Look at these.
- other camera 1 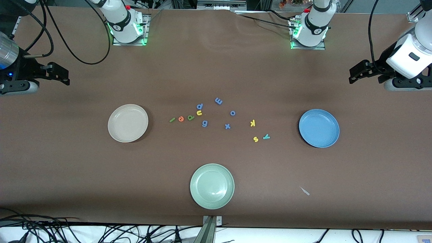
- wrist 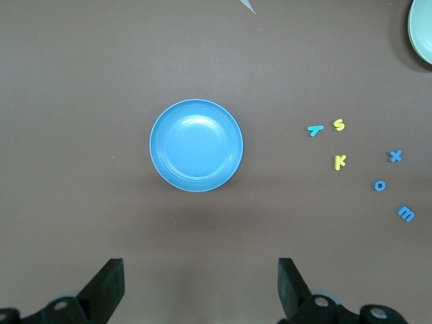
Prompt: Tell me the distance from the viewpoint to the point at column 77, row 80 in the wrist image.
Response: 55.0 cm

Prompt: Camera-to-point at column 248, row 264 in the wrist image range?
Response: 62.5 cm

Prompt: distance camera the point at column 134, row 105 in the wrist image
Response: 56.0 cm

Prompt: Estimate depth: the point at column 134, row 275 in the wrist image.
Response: 62.7 cm

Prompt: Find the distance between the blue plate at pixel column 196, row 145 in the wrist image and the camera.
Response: 57.0 cm

